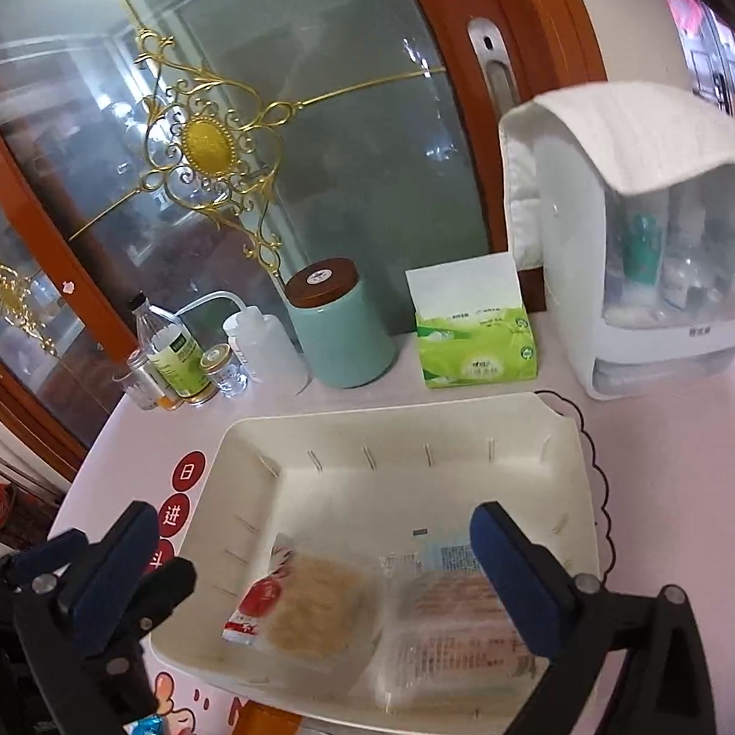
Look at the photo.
Prompt: The green-and-white tissue pack seen at (477, 349) and the cream-white bin seen at (580, 482): which of them is farther from the lens?
Response: I'd go with the green-and-white tissue pack.

Prompt: I need the width of the mint-green canister seen at (344, 337). Give it in millimetres.
Response: I'd estimate 98 millimetres.

Prompt: Please estimate the real-world length of the mint-green canister seen at (344, 337), taking its longest visible dimension. Give it in millimetres.
Response: Around 161 millimetres long.

Prompt: What's the distance from my viewpoint to the mint-green canister seen at (344, 337) (millimetres)?
Response: Its depth is about 409 millimetres.

